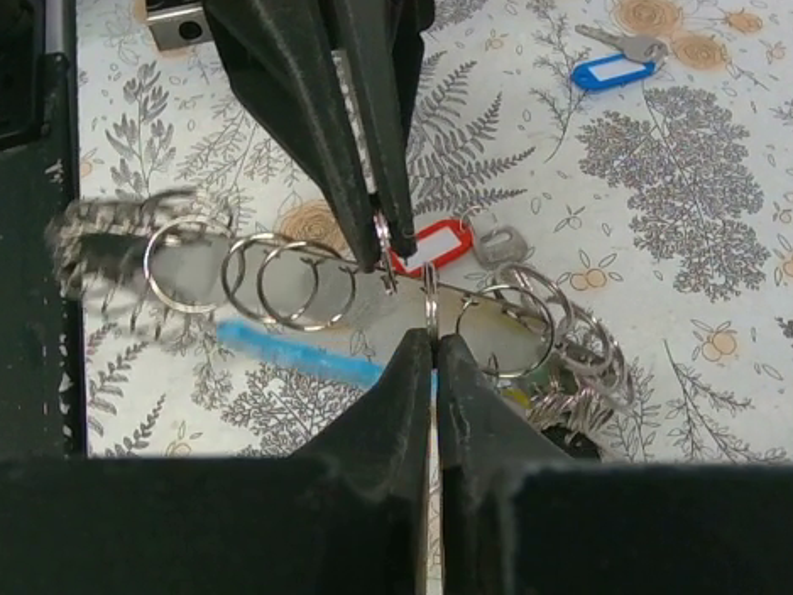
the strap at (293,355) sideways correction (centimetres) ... 6.3 to the left
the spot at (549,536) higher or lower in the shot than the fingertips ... lower
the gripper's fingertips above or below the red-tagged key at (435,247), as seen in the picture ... below
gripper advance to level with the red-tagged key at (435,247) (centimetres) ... 12.4
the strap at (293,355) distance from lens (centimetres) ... 28.7
